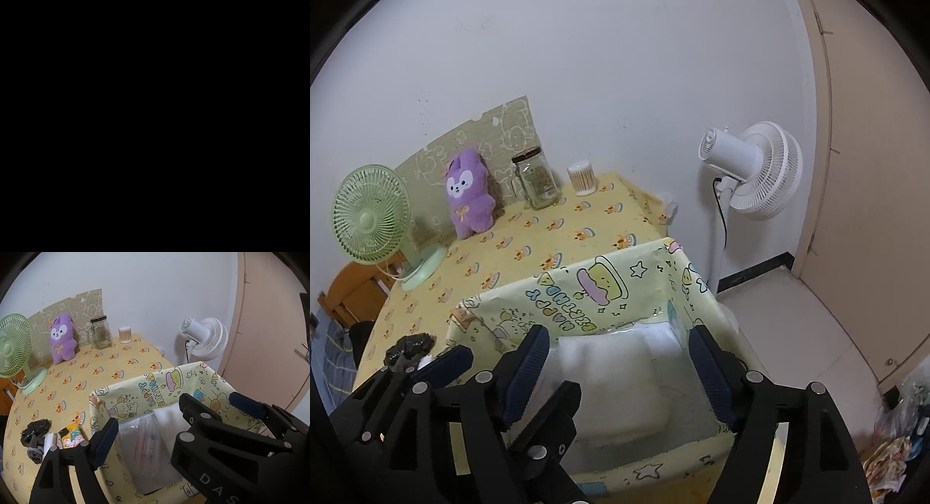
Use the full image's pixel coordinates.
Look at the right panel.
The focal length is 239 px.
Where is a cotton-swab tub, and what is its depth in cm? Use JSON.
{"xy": [582, 178], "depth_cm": 50.9}
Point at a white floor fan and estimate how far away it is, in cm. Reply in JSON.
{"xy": [756, 170], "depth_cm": 49.4}
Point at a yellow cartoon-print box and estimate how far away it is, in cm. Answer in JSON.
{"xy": [581, 286], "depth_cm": 18.6}
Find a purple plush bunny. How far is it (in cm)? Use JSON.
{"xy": [467, 193], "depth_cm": 47.4}
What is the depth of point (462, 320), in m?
0.166
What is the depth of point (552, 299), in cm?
18.7
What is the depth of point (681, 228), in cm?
81.3
